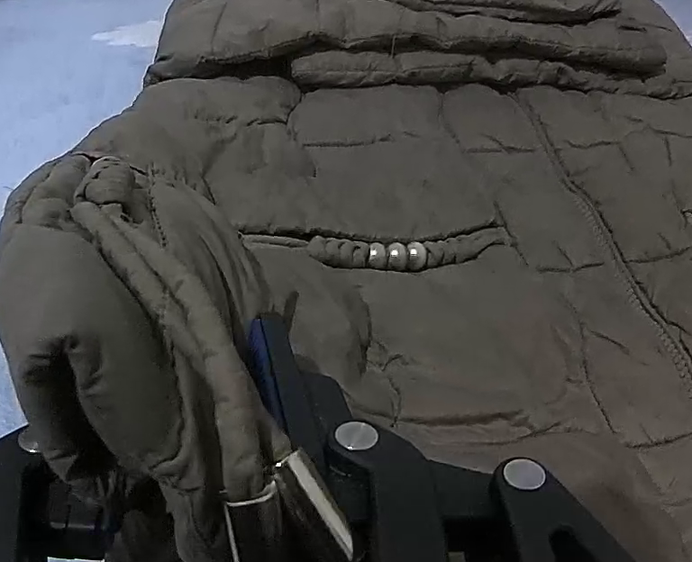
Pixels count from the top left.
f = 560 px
Q: Determine whether the spot at (195, 156) or the spot at (141, 251) is closer to the camera.
A: the spot at (141, 251)
Q: Which one is deeper in the image, the spot at (101, 284) or the spot at (519, 163)?
A: the spot at (519, 163)
Q: Is the spot at (257, 296) further back in the scene than the spot at (185, 514)?
A: yep
Q: How far off is the spot at (519, 163) from the spot at (257, 296)? (in mm)
A: roughly 225mm
